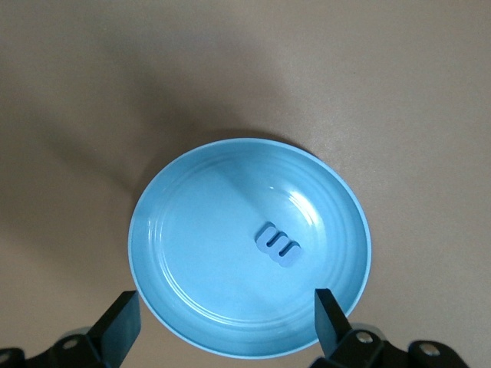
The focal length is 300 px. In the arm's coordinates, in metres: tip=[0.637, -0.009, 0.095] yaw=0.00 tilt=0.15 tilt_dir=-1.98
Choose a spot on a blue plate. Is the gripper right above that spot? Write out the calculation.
Blue plate: at (246, 224)
Where the gripper would land: (239, 228)
Offset right in the picture ≈ 0.006 m
Offset up in the picture ≈ 0.003 m
Picture right, in the arm's axes = (cos(yaw), sin(yaw)) = (cos(0.00), sin(0.00)) = (1.000, 0.000)
Picture up, in the arm's axes = (-sin(yaw), cos(yaw)) = (0.000, 1.000)
Move = offset right * picture right + offset up * picture up = 0.006 * (1.000, 0.000) + 0.003 * (0.000, 1.000) = (0.006, 0.003) m
Target = tip + move = (0.637, -0.009) + (0.006, 0.003) = (0.643, -0.006) m
Distance to move = sqrt(0.006^2 + 0.003^2) = 0.007 m
Lined up (within 0.02 m)? 0.007 < 0.02, so yes
